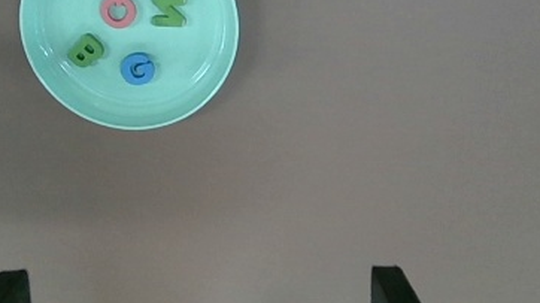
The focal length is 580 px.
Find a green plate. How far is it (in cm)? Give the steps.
Location: (127, 9)
Opposite edges: (20, 23), (237, 23)
Apparent size = 237 - 20 = 217 px
Actual size: about 19.7 cm
Depth = focal length * actual size / apparent size = 580 * 19.7 / 217 = 52.7 cm
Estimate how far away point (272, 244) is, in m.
0.62
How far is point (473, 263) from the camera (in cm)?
63.0
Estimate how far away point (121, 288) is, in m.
0.64
